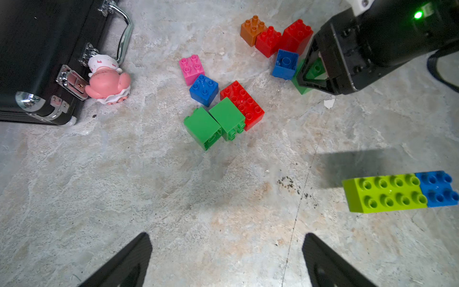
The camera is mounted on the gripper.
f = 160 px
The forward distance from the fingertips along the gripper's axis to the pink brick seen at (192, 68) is 21 centimetres.
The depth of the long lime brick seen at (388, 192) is 16 centimetres.
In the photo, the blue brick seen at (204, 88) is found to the left of the gripper.
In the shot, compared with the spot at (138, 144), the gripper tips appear lower.
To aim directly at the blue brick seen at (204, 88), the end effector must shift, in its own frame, up.
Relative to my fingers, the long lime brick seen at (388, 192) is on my right.
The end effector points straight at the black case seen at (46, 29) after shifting 23 centimetres to the left and 12 centimetres up.
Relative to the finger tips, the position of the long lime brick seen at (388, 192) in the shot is higher.
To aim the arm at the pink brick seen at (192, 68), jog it 5 centimetres to the left and 8 centimetres up.
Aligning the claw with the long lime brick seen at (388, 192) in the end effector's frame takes 16 centimetres to the right and 2 centimetres down.
